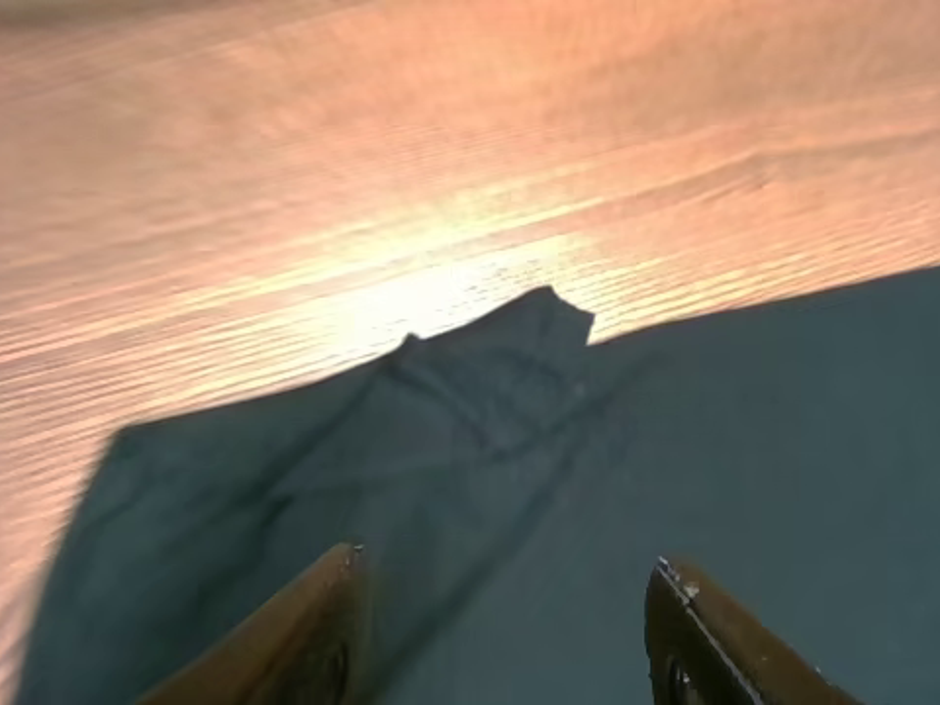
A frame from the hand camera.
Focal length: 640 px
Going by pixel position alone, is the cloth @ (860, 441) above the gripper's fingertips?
Yes.
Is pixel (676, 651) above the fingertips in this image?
No.
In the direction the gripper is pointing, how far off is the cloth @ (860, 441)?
22.7 cm or so.
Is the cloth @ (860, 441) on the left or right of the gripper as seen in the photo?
The answer is right.
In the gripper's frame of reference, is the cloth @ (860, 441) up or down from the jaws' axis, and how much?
It's 12.8 cm down in the gripper's frame.
